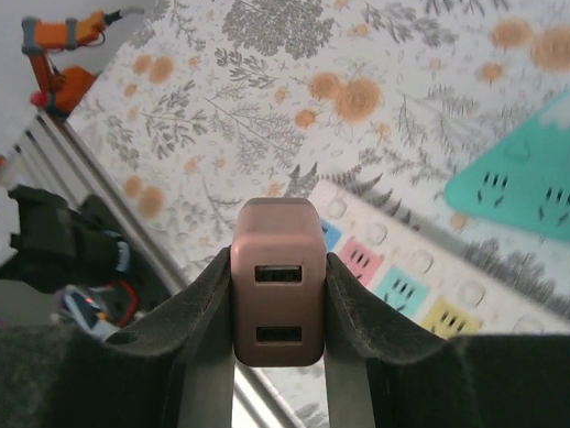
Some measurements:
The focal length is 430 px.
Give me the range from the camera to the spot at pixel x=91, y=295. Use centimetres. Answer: 50.8 cm
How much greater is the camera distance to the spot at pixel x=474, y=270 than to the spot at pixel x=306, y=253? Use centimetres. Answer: 19.0 cm
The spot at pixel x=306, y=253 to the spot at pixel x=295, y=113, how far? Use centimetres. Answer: 35.0 cm
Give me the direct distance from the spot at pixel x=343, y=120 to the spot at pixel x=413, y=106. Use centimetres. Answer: 6.7 cm
